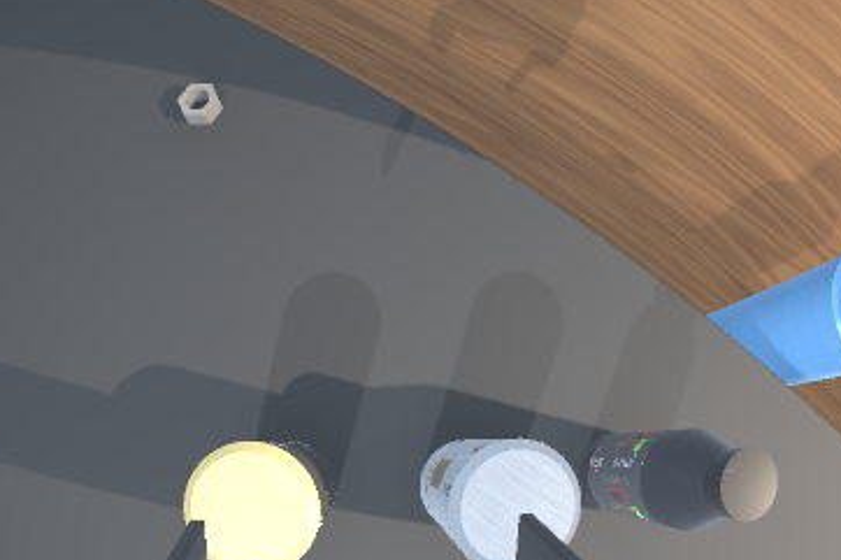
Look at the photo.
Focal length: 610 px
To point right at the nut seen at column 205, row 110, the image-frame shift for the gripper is up.
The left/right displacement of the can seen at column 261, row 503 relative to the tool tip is 0.031m to the left.
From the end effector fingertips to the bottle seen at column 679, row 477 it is 0.177m.
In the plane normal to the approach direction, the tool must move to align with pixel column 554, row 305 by 0.136m to the right and 0.054m up.
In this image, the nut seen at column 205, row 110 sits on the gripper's left.
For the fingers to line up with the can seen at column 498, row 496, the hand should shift 0.057m to the right.
